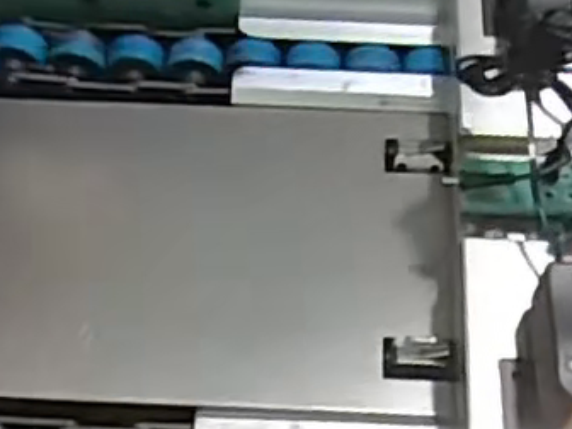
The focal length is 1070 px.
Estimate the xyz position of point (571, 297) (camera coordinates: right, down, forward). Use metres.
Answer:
(0.128, 0.037, 0.474)

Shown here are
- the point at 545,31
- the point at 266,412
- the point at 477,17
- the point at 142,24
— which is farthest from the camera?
the point at 142,24

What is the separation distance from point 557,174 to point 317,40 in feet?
0.622

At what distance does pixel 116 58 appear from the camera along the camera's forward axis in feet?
2.195

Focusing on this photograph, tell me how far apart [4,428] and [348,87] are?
0.926ft

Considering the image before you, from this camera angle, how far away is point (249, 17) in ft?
2.207

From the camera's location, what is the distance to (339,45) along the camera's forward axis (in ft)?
2.202

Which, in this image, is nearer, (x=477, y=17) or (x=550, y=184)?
(x=550, y=184)

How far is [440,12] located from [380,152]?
10.6 centimetres

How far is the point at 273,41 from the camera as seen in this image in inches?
26.38

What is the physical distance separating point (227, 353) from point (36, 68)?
0.229 m

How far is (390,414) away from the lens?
0.543m

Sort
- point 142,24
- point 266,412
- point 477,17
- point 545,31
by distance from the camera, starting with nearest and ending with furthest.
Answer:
point 545,31 < point 266,412 < point 477,17 < point 142,24

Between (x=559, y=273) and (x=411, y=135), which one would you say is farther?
(x=411, y=135)

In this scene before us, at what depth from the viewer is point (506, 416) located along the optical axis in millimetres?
487

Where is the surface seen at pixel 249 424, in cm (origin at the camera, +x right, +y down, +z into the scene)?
(-1.9, 10.7, 54.1)

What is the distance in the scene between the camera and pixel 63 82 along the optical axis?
666 millimetres

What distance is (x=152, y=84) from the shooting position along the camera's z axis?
668mm

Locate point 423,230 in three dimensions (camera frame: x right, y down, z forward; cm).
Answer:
(7.6, 0.9, 59.3)

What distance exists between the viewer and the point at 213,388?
1.812 feet

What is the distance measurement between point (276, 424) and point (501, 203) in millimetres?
162

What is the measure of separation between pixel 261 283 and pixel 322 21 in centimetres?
18.6

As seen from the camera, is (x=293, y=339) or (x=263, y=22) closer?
(x=293, y=339)
